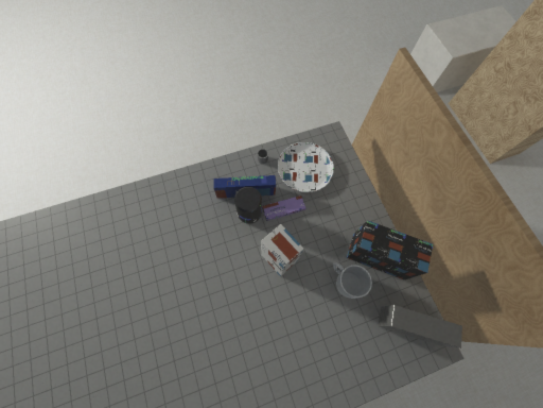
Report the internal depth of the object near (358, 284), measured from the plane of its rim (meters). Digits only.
0.071
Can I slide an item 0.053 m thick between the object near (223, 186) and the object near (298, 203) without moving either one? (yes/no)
no
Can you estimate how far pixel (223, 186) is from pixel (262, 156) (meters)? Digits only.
0.193
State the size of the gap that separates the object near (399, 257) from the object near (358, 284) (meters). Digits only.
0.028
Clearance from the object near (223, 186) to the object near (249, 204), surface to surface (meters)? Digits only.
0.015
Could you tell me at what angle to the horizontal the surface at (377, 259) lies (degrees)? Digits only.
89
